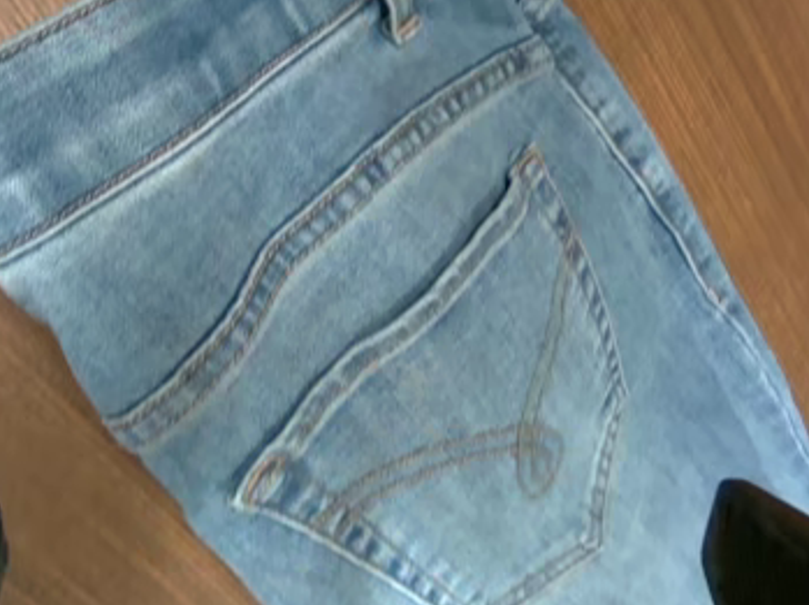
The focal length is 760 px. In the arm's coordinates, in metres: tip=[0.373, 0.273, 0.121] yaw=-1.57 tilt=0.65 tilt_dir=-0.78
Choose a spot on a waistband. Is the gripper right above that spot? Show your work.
Waistband: at (38, 130)
Spot straight below the gripper: (136, 364)
Offset right in the picture ≈ -0.026 m
Offset up in the picture ≈ 0.064 m
Picture right, in the arm's axes = (cos(yaw), sin(yaw)) = (cos(-1.57), sin(-1.57)) = (0.001, -1.000)
Picture up, in the arm's axes = (-sin(yaw), cos(yaw)) = (1.000, 0.001)
Move = offset right × picture right + offset up × picture up = -0.026 × (0.001, -1.000) + 0.064 × (1.000, 0.001) = (0.064, 0.026) m
New position = tip + move = (0.373, 0.273) + (0.064, 0.026) = (0.437, 0.299) m
Distance to move = √(0.064² + 0.026²) = 0.069 m
Lined up (within 0.02 m)? 0.069 ≥ 0.02, so no
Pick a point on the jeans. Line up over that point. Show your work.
Jeans: at (300, 170)
Spot straight below the gripper: (136, 364)
Offset right in the picture ≈ 0.050 m
Offset up in the picture ≈ 0.058 m
Picture right, in the arm's axes = (cos(yaw), sin(yaw)) = (cos(-1.57), sin(-1.57)) = (0.001, -1.000)
Picture up, in the arm's axes = (-sin(yaw), cos(yaw)) = (1.000, 0.001)
Move = offset right × picture right + offset up × picture up = 0.050 × (0.001, -1.000) + 0.058 × (1.000, 0.001) = (0.058, -0.050) m
New position = tip + move = (0.373, 0.273) + (0.058, -0.050) = (0.431, 0.223) m
Distance to move = √(0.058² + (-0.050)²) = 0.077 m
Lined up already (within 0.02 m)? 0.077 ≥ 0.02, so no
